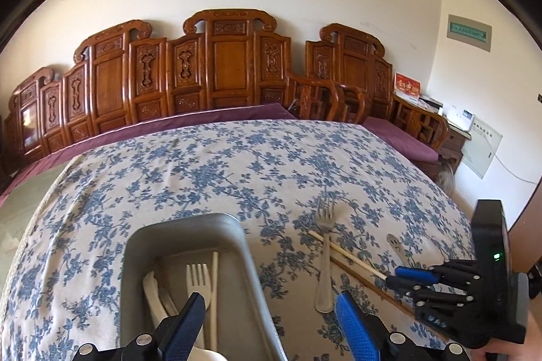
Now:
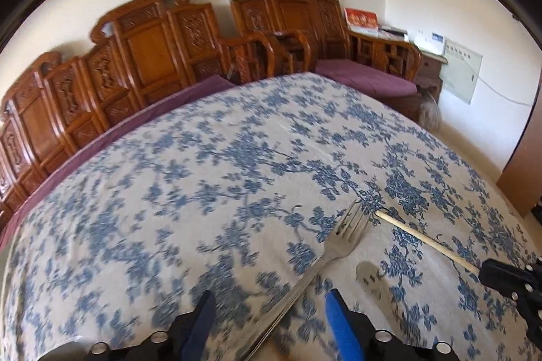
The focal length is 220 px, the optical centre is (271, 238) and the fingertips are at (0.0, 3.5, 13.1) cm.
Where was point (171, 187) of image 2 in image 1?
[271, 167]
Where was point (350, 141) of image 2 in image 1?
[385, 177]
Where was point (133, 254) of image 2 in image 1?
[243, 194]
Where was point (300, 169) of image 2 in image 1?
[356, 183]
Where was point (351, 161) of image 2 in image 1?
[386, 188]
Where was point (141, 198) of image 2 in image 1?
[246, 166]
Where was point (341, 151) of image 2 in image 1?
[380, 181]
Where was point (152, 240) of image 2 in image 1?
[261, 191]
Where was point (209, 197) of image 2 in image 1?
[302, 180]
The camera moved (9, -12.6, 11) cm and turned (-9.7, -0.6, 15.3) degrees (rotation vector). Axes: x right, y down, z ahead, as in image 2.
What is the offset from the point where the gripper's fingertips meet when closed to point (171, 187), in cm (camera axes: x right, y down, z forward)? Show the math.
Same point in image 1: (271, 167)
Lens distortion: too large to triangulate
Depth by eye: about 26.0 cm
Right of the camera: about -13.0 cm
Down from the camera: about -6.6 cm
Offset = (right, down, depth) - fingertips = (-13.0, -6.6, 26.0) - (0.0, 3.5, 13.1) = (-13.0, -10.1, 12.9) cm
Would the fingertips close on that exact spot? no
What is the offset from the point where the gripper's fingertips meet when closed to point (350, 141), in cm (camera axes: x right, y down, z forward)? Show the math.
Same point in image 1: (385, 177)
Lens distortion: too large to triangulate
Depth by eye: about 27.8 cm
Right of the camera: about 11.2 cm
Down from the camera: about -13.8 cm
Offset = (right, down, depth) - fingertips = (11.2, -13.8, 27.8) - (0.0, 3.5, 13.1) = (11.2, -17.3, 14.7) cm
Would the fingertips close on that exact spot? no
